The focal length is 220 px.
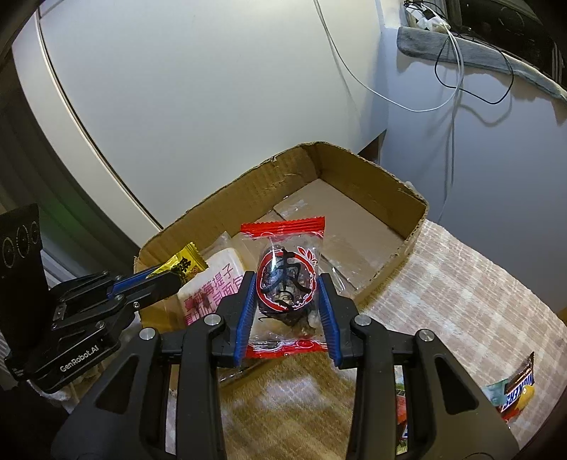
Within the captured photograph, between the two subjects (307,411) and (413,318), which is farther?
(413,318)

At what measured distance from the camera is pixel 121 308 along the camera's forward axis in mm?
98

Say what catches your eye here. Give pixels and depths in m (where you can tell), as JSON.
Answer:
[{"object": "red-edged clear packet", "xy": [283, 283]}, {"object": "white-and-pink packet", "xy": [212, 283], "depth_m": 0.176}]

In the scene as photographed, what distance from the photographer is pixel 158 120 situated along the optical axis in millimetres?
201

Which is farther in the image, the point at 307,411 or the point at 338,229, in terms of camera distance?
the point at 338,229

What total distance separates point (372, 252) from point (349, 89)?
365 mm

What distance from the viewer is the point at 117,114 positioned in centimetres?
16.2

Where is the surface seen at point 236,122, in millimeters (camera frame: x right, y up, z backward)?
(-66, 140, -274)

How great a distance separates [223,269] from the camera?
0.179 meters

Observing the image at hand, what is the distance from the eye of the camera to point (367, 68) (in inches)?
14.98

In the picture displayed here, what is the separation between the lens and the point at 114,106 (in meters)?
0.155

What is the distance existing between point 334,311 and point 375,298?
11.7cm

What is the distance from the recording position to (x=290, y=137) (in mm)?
354

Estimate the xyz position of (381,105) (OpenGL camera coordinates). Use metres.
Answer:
(0.266, 0.322, -0.488)

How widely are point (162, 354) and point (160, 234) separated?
183mm

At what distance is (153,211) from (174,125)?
0.115 meters

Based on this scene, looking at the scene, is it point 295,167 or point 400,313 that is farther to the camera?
point 295,167

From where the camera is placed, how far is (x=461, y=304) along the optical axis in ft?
0.479
